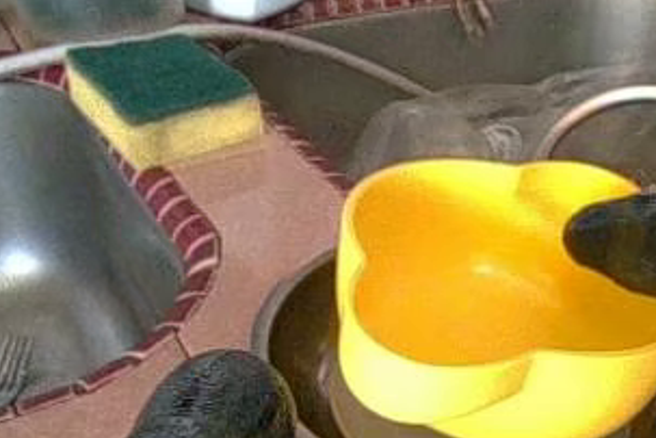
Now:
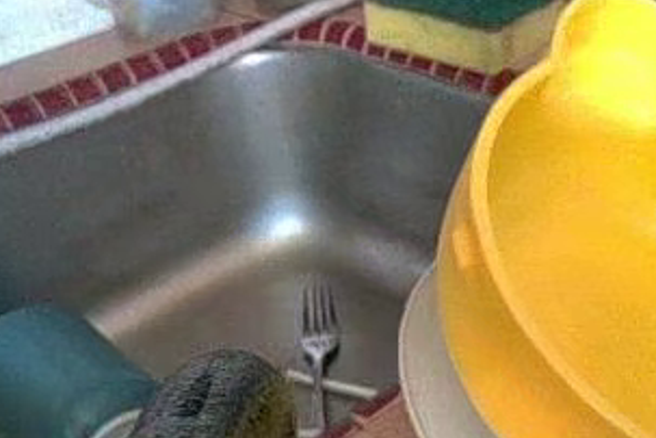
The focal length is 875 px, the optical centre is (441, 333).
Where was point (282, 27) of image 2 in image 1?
[21, 63]
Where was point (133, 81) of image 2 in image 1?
out of view
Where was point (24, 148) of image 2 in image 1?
out of view
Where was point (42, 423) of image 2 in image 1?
out of view
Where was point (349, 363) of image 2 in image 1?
hidden
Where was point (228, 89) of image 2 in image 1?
out of view
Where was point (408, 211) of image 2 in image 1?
[117, 278]
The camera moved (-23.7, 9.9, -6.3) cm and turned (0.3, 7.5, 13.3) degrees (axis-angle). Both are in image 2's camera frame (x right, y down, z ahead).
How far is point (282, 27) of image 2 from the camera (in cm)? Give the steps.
Same point in image 1: (21, 63)
Lens distortion: small
Without the rotation = (21, 63) rotated by (-0.3, -7.5, -13.3) degrees = (-185, 172)
Shift in x = -185 - 282 = -467 px
Pixels from centre = -185 - 441 = -626 px
Depth = (focal length * move right - pixels from centre * move ahead) / shift = (875 * (-23.7) - (-626) * (-6.3)) / (-467) = (-20737.5 - 3943.8) / (-467) = -24681.3 / (-467) = 52.9 cm
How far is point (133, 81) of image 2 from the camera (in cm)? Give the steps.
Same point in image 1: out of view, so can't triangulate
Depth by eye ~ 49.9 cm
